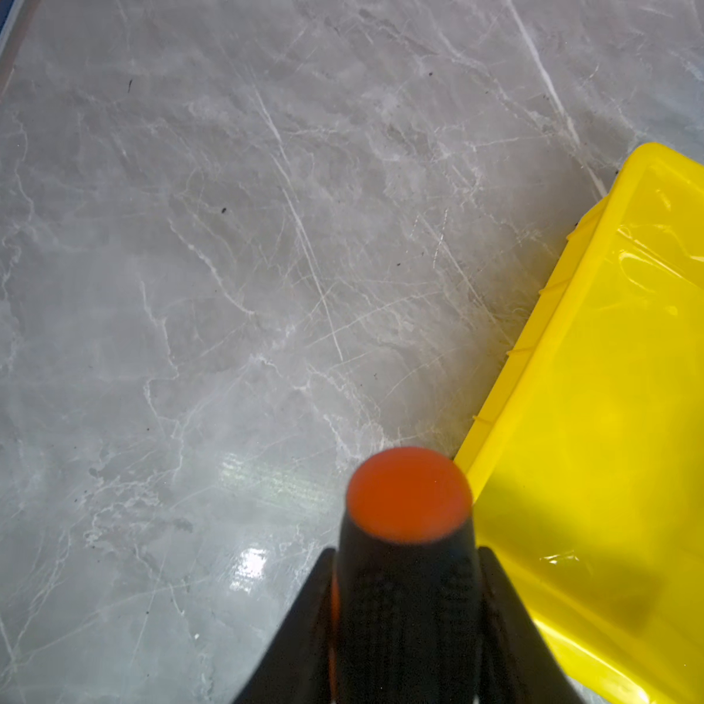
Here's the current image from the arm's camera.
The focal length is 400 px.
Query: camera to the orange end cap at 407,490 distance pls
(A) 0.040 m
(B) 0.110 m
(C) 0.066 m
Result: (C)
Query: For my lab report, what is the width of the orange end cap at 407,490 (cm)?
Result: 2.1 cm
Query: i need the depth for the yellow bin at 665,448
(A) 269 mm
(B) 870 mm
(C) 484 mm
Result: (A)
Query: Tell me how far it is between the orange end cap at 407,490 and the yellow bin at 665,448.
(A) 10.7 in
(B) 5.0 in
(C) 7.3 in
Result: (A)
